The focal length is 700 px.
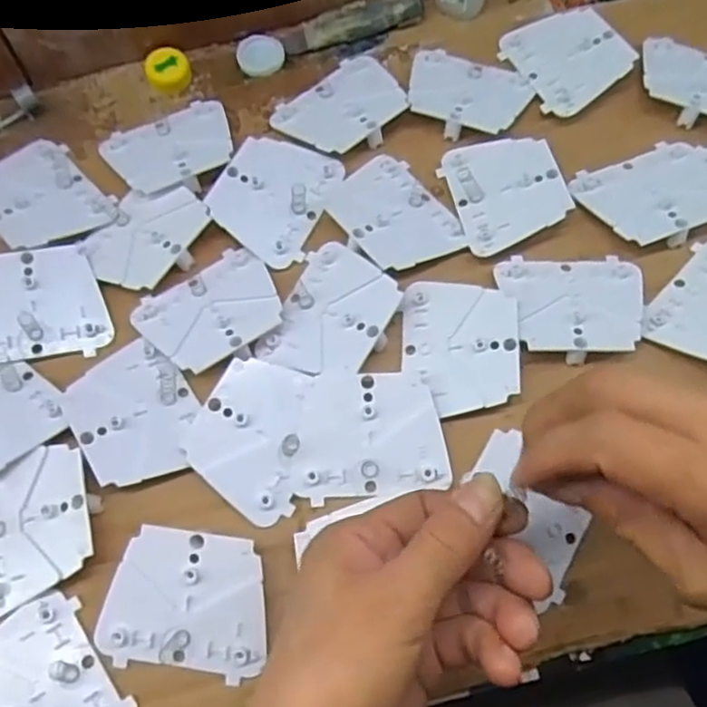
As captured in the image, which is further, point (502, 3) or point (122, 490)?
point (502, 3)

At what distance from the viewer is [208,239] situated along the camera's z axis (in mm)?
429

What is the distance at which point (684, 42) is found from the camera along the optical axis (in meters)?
0.47

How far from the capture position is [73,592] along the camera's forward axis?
35.7 centimetres

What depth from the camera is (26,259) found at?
412mm

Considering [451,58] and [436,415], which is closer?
[436,415]

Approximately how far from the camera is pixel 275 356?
394 mm

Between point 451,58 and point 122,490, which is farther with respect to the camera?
point 451,58

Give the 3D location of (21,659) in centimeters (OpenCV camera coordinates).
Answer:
(-16.0, 14.7, 33.8)

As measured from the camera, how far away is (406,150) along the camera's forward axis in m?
0.45

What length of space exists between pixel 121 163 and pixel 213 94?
0.275 ft

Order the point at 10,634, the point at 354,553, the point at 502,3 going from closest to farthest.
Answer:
the point at 354,553 → the point at 10,634 → the point at 502,3

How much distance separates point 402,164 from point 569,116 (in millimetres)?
110

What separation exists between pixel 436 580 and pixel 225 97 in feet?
1.17

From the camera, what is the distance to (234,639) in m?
0.34

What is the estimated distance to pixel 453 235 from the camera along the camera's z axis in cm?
42.1

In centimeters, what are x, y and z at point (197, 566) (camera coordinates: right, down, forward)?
(-7.7, 10.5, 34.7)

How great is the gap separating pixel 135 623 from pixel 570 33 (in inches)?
17.41

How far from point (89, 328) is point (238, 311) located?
0.09 m

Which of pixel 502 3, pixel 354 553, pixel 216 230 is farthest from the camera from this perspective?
pixel 502 3

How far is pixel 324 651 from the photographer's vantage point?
0.808ft

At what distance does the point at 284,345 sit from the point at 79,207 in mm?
160

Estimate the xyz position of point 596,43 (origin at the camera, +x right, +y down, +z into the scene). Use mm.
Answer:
(159, -202, 458)
